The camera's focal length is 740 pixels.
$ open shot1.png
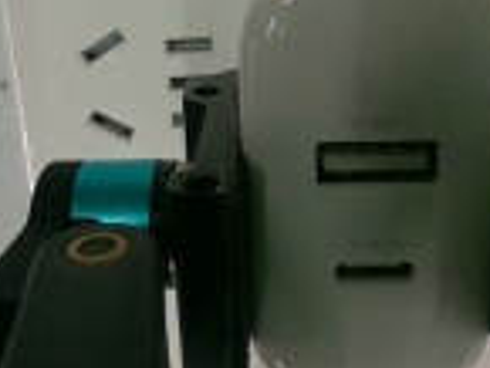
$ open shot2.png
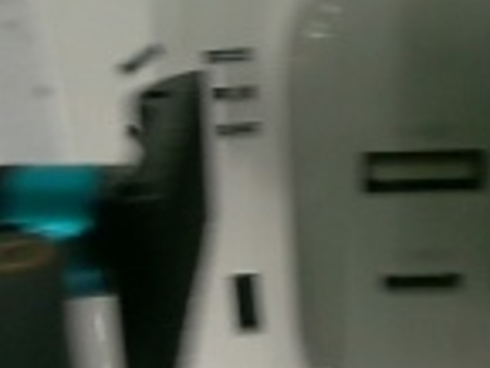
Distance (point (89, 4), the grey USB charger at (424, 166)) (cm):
6.2
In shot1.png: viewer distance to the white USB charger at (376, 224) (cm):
9.2
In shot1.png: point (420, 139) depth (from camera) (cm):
8.8
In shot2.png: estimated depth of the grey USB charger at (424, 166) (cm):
8.9
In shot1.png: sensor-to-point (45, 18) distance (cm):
12.1
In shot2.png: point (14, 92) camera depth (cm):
15.5
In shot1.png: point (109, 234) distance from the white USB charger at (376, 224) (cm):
3.4
